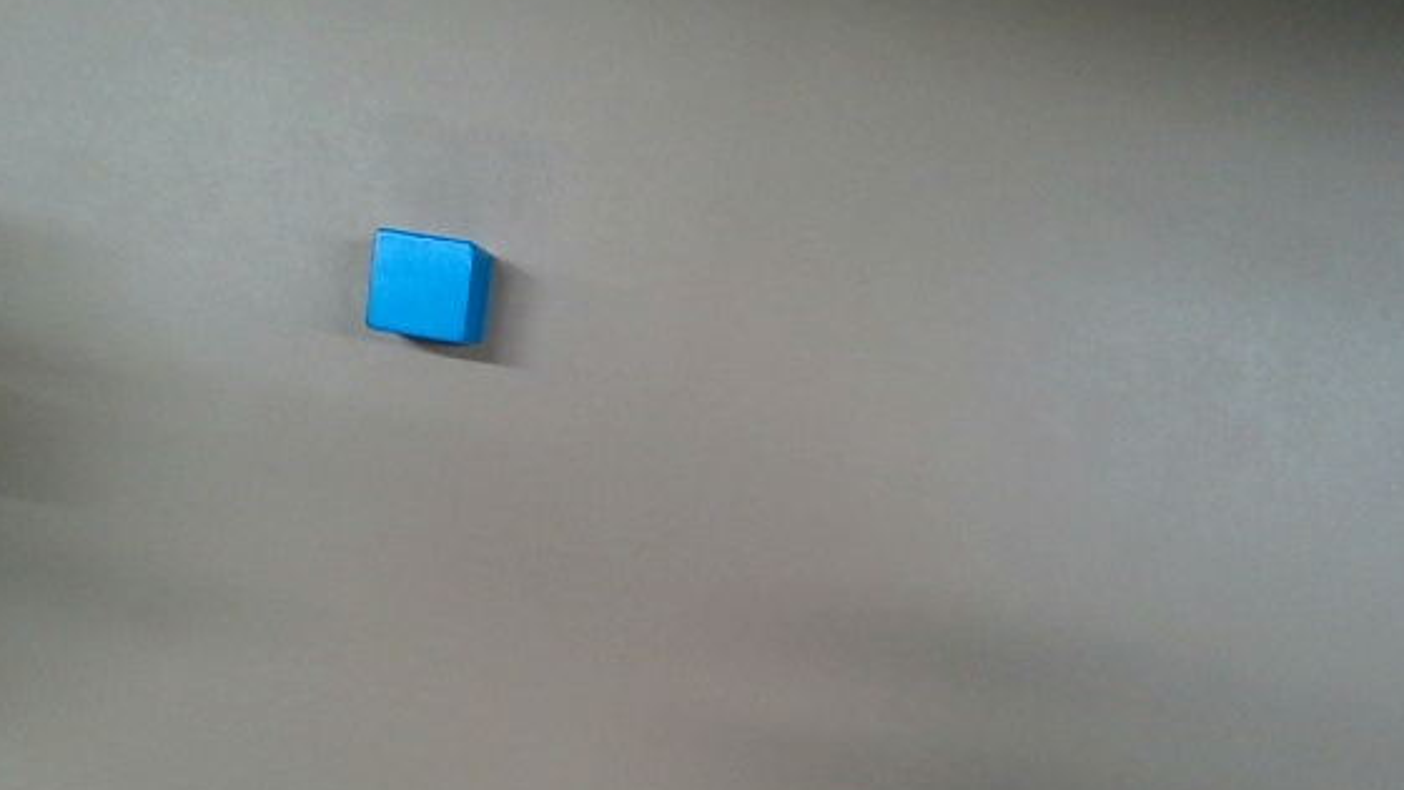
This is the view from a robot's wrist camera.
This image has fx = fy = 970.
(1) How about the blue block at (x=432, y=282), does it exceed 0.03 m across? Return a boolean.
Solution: True
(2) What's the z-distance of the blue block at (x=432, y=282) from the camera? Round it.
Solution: 0.48 m
